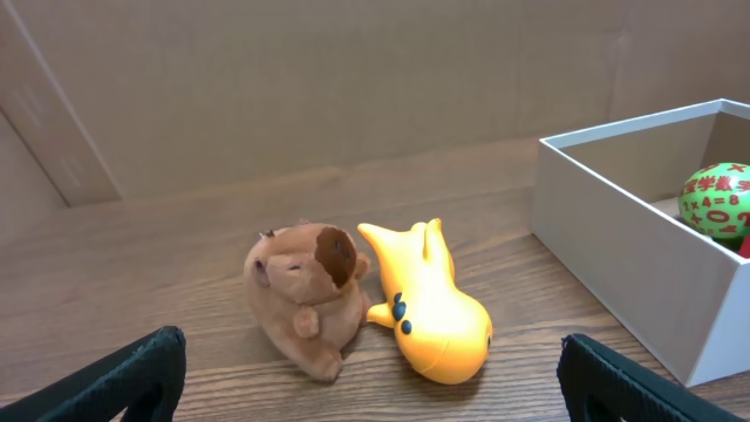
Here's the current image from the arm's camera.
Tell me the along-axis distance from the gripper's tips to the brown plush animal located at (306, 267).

about 13.4 cm

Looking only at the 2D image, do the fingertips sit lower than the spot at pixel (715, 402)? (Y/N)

N

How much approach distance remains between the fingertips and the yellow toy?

about 11.4 cm

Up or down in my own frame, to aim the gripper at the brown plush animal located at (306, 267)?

down

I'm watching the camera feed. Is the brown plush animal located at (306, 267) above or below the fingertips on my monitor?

above

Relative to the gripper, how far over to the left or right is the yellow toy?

3.8 cm right

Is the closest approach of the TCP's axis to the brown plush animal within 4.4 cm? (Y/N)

N

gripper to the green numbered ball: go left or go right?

right

